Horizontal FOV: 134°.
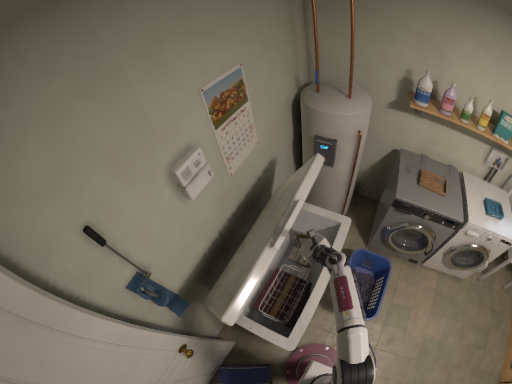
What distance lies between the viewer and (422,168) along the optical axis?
4.557 ft

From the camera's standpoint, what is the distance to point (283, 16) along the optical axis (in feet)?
3.417

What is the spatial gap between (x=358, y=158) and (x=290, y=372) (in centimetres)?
180.5

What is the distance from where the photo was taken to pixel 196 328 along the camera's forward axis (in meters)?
1.304

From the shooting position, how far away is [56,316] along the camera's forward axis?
0.968 ft

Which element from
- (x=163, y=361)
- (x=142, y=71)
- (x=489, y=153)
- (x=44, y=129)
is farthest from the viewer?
(x=489, y=153)

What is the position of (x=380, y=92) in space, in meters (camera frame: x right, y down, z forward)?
(0.982, -0.785, 1.412)

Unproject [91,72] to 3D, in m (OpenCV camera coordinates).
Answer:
(-0.426, -0.309, 0.394)

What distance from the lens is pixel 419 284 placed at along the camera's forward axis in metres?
1.574

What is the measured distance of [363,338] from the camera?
1.299 ft

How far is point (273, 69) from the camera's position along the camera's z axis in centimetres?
116.0

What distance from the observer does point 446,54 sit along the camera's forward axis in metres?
0.870

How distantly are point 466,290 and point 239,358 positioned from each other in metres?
2.362

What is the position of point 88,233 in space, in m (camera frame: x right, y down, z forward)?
(-0.486, 0.120, 0.499)

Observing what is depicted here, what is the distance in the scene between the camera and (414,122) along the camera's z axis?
4.615 feet

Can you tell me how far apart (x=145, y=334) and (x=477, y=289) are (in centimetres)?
288.4

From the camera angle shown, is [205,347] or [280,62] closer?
[205,347]

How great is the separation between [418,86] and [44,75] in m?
1.781

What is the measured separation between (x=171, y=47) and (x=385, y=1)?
1396 mm

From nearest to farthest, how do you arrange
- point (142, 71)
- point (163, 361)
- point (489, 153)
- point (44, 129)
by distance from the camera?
point (44, 129), point (142, 71), point (163, 361), point (489, 153)

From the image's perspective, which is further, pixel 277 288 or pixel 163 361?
pixel 277 288

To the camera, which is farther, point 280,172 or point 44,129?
point 280,172

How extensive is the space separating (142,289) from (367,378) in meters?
0.792
